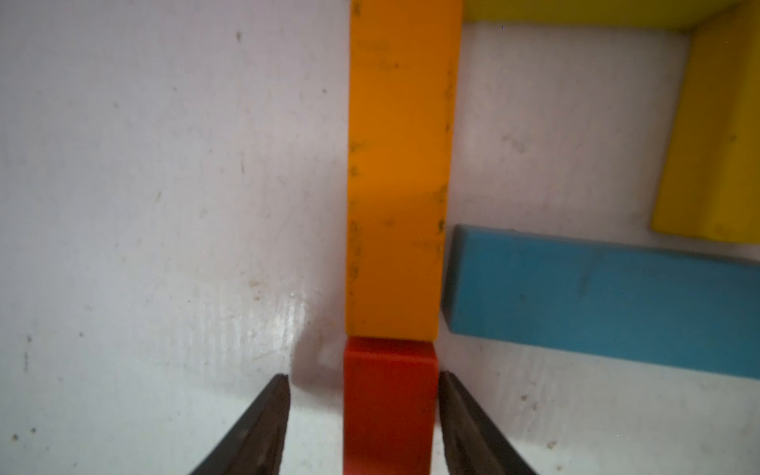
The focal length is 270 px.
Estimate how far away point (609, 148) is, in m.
0.08
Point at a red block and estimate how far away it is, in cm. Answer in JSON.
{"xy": [388, 406], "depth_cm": 8.5}
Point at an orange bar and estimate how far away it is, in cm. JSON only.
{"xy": [396, 165], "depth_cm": 7.4}
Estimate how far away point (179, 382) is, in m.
0.11
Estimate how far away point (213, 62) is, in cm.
8.5
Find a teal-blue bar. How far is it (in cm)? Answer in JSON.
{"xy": [596, 295], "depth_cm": 7.5}
